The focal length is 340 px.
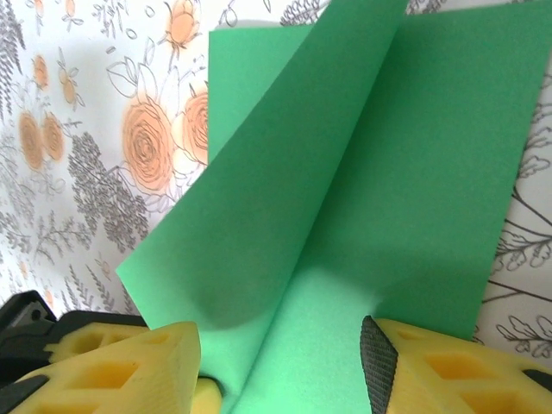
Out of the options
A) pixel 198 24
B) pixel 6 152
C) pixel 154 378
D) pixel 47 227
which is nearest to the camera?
pixel 154 378

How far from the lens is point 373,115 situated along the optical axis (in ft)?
0.269

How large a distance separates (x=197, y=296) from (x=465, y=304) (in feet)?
0.216

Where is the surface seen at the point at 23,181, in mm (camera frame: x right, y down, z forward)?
(-202, -20, 263)

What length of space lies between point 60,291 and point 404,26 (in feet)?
0.948

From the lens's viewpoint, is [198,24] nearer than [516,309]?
No

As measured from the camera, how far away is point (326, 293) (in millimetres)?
101

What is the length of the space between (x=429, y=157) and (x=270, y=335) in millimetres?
77

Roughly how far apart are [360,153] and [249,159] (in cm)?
3.0

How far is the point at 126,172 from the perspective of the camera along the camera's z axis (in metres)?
0.165

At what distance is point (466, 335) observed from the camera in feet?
0.263

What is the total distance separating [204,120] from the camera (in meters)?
0.124

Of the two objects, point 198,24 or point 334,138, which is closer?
point 334,138

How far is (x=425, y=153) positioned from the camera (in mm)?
79

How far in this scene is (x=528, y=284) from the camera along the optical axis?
72 millimetres

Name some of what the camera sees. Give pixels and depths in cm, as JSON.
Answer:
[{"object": "paper", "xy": [345, 172], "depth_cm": 8.8}]

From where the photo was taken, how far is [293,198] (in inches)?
3.05

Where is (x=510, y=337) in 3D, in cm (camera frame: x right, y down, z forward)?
(5.3, 3.0, 7.6)
